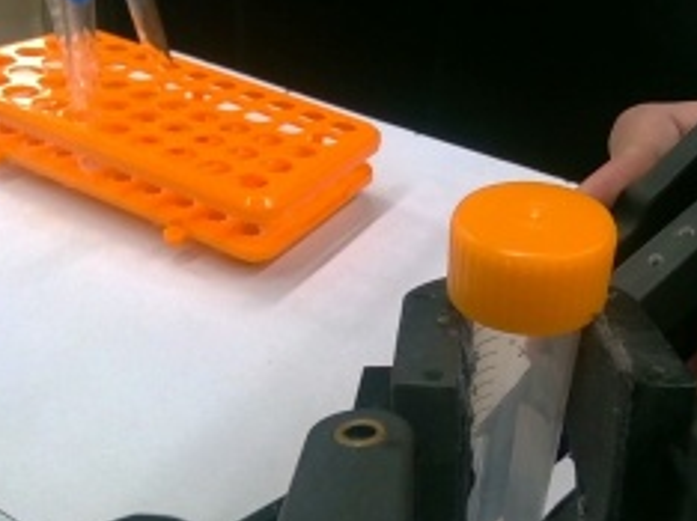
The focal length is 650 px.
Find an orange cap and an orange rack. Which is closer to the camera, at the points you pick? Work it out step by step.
Orange cap: pixel (531, 227), depth ≈ 8.2 cm
Orange rack: pixel (221, 156), depth ≈ 34.1 cm
Compare the depths: 8.2 < 34.1
Closer to the camera: orange cap
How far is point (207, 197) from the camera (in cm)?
32.2
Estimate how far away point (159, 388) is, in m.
0.28
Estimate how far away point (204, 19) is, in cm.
127.5
